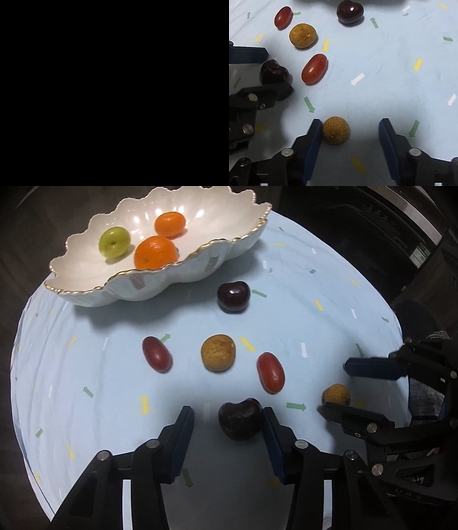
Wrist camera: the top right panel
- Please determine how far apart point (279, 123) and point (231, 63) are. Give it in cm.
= 7.9
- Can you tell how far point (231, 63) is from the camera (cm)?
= 12.6
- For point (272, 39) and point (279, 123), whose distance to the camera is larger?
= point (272, 39)
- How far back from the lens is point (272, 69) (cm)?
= 13.3
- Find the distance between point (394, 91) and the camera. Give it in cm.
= 13.6
